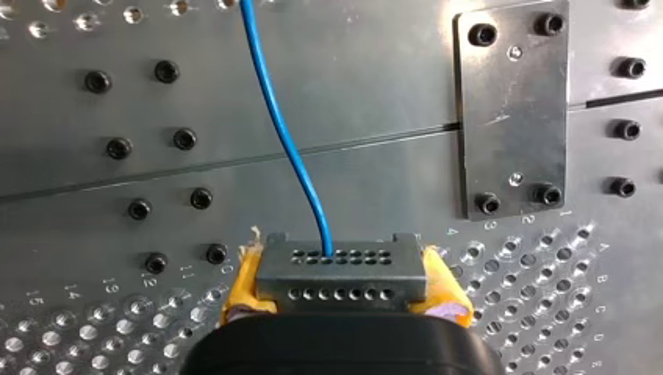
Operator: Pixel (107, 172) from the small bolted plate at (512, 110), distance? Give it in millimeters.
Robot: 193 millimetres.
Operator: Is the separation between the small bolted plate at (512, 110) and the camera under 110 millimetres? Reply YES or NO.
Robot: NO.
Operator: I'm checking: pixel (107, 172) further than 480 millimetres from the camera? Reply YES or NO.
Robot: NO.
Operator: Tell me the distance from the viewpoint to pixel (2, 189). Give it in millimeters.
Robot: 222 millimetres.
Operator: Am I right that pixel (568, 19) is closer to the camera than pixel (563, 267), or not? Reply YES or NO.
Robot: YES.
